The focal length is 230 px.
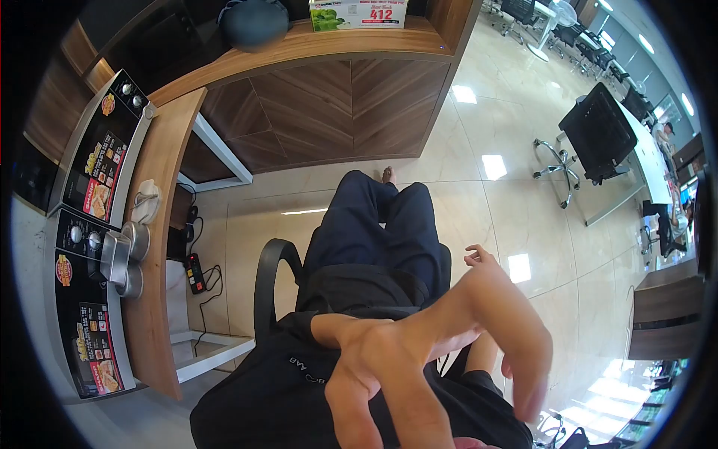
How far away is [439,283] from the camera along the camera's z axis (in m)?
0.596

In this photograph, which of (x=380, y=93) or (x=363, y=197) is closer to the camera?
(x=363, y=197)

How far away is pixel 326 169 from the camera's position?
132.5 centimetres

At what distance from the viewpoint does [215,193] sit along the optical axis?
1.277m

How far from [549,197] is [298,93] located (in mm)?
1699

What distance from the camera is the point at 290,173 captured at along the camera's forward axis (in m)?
1.341

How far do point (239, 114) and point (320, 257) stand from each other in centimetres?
72.8

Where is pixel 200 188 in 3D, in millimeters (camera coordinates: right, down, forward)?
(-1100, -235, 1248)

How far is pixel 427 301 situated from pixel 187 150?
1.467 metres

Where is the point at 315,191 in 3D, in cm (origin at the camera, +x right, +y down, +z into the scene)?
(-27.3, -18.1, 127.1)

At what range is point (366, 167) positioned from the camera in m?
1.332

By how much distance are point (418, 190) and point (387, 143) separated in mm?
549

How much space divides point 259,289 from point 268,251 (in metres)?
0.094

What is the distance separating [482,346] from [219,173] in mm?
1490

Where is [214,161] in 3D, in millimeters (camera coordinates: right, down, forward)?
(-889, -366, 1124)

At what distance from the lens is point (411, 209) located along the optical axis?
2.189 ft

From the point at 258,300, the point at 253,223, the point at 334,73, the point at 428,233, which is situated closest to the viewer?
the point at 258,300

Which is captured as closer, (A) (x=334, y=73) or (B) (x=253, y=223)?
(A) (x=334, y=73)

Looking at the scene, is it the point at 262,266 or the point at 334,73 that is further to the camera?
the point at 334,73

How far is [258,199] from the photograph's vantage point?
4.198 feet

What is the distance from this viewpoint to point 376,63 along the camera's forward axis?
65.7 centimetres

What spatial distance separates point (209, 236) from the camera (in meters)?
1.190

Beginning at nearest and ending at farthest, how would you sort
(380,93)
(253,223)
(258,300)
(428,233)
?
1. (258,300)
2. (428,233)
3. (380,93)
4. (253,223)
